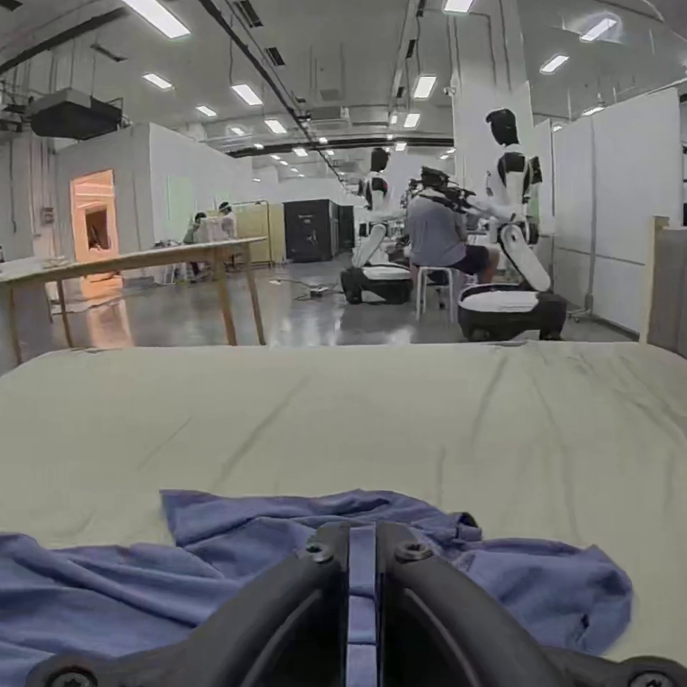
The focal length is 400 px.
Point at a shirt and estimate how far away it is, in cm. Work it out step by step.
Pixel: (434, 229)
Edge pixels: (436, 201), (436, 266)
Size in pixels = 266 - 201 = 65 px
True size: about 49.0 cm
Depth = focal length * true size / size in pixels = 400 * 49.0 / 65 = 301.5 cm
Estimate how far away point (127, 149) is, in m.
5.709
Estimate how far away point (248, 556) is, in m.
0.350
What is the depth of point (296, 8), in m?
5.279
